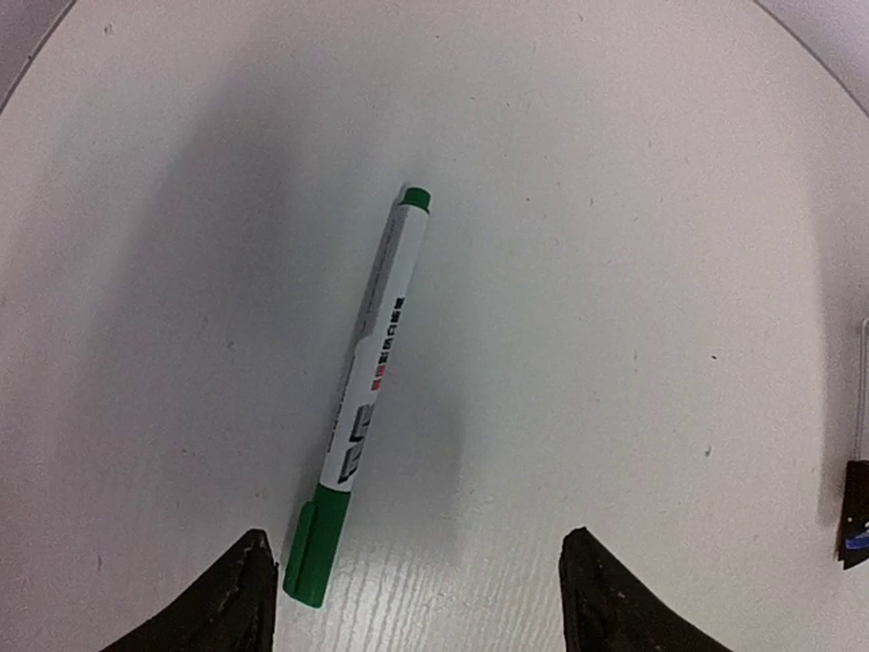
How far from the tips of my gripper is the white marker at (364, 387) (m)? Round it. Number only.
0.06
